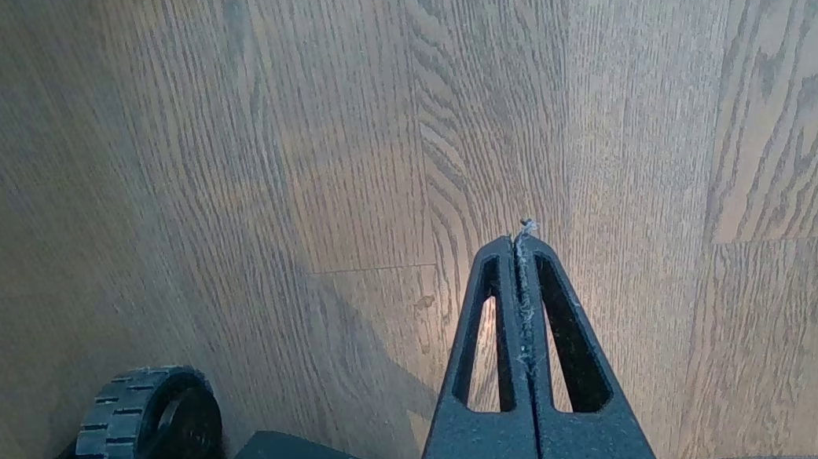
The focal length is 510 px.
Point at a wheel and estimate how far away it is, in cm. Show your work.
Position in the image: (152, 426)
Edge pixels: (84, 419), (220, 417)
Span in the image = √((220 − 84)² + (419 − 417)²) = 136 px
Actual span ≈ 12.2 cm
Depth = focal length × actual span ÷ span in the image = 510 × 12.2 ÷ 136 = 45.8 cm
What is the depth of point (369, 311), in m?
0.504
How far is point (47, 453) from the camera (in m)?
0.587
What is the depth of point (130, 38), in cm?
40.4
